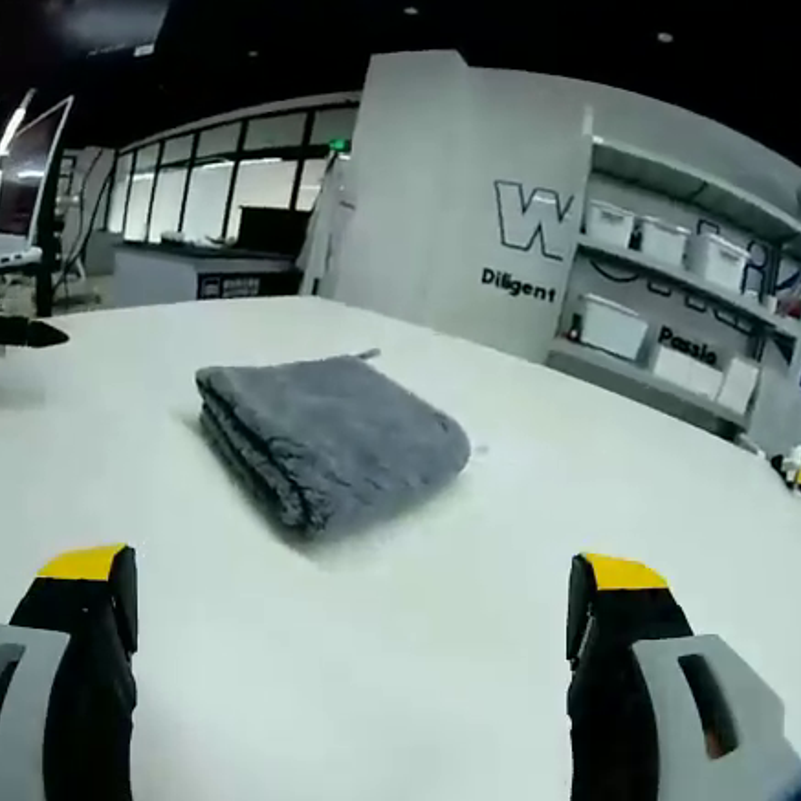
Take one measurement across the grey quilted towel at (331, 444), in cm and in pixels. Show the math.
Real size ≈ 19.9 cm
Edge pixels: (221, 454), (464, 433)
Size in pixels = √((464 − 221)² + (454 − 433)²) = 244 px
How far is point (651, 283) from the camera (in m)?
1.814
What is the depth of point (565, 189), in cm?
201.4
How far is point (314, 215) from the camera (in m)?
2.516
